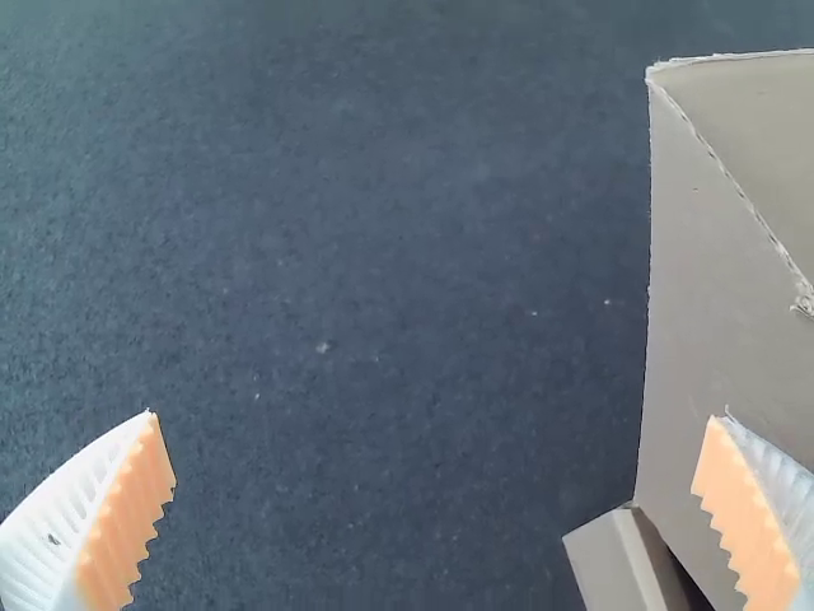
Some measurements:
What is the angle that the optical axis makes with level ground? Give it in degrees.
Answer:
around 65°
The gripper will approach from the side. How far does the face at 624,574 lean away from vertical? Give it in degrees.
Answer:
around 1°
